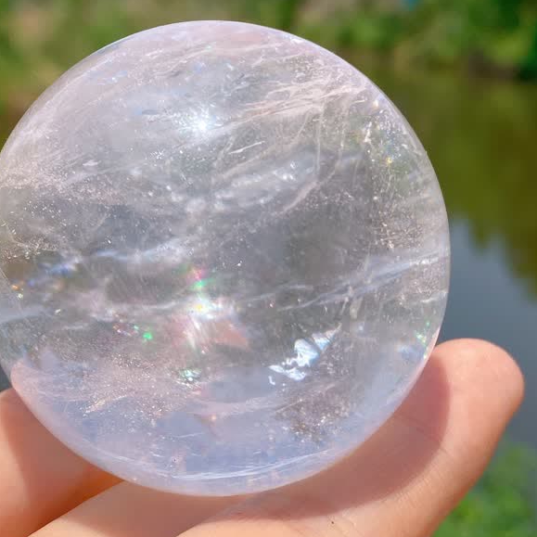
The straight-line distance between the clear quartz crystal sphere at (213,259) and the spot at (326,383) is 1 inch.
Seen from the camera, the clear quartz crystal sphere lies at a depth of 6 inches.
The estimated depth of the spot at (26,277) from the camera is 6 inches.
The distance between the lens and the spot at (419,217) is 6 inches.
